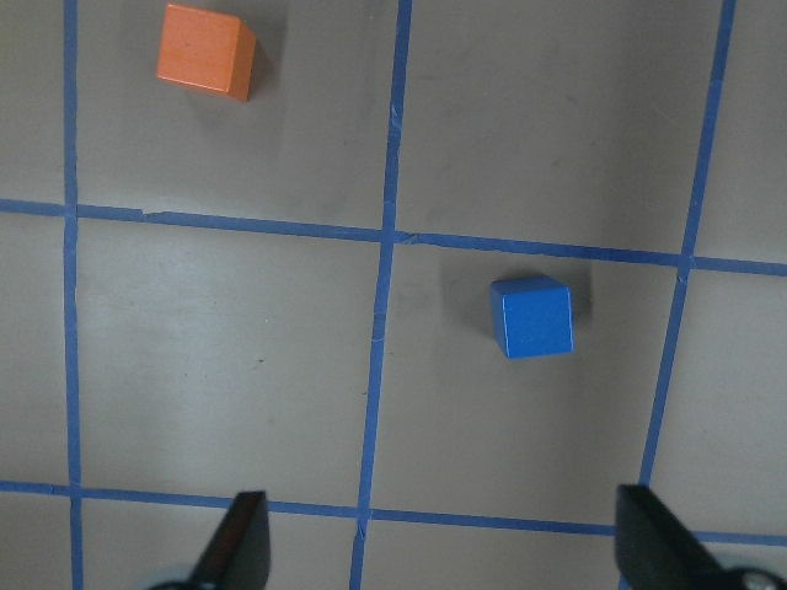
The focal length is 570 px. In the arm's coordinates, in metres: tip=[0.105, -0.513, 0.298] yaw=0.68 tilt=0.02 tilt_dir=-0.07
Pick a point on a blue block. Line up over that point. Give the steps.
Blue block: pixel (531, 307)
Going straight down, the gripper lands at: (406, 321)
Error right in the image ≈ 0.088 m
Error up in the image ≈ 0.016 m
Image right, in the arm's axes = (cos(yaw), sin(yaw)) = (cos(0.68), sin(0.68)) = (0.778, 0.629)
Image up, in the arm's axes = (-sin(yaw), cos(yaw)) = (-0.629, 0.778)
Move = error right × image right + error up × image up = 0.088 × (0.778, 0.629) + 0.016 × (-0.629, 0.778) = (0.058, 0.068) m
New position = tip + move = (0.105, -0.513) + (0.058, 0.068) = (0.163, -0.445) m
Distance to move = √(0.058² + 0.068²) = 0.089 m
Already lined up (within 0.02 m)? 0.089 ≥ 0.02, so no
